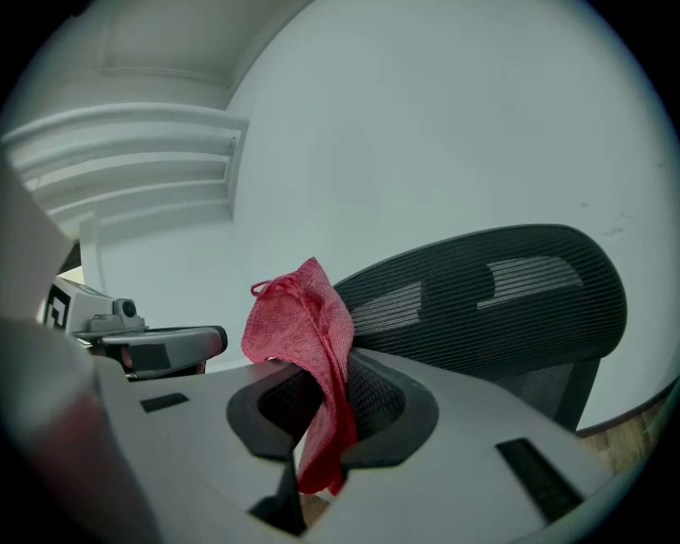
How far into the scene is the red cloth seen at <306, 350>, counting from the camera in cm?
Answer:
about 9.3 centimetres
How far away from the viewer does the point at <321, 257> sit in cm?
Answer:
about 60.9 centimetres
Given the point at <245, 406> and the point at <294, 253>, return the one closer to the camera.
Answer:
the point at <245, 406>
From where this photo was taken, how far away is the point at <481, 223> in cm?
Answer:
about 29.5 centimetres
Can you measure the red cloth seen at <306, 350> to the point at <481, 223> in cm?
Answer:
about 43.2 centimetres
Determine whether the point at <397, 247> is positioned at a distance of less than 32 centimetres from the camera.
Answer:
no
What distance separates the point at <397, 247> from the point at <219, 333> in cm?
Answer:
about 43.1 centimetres
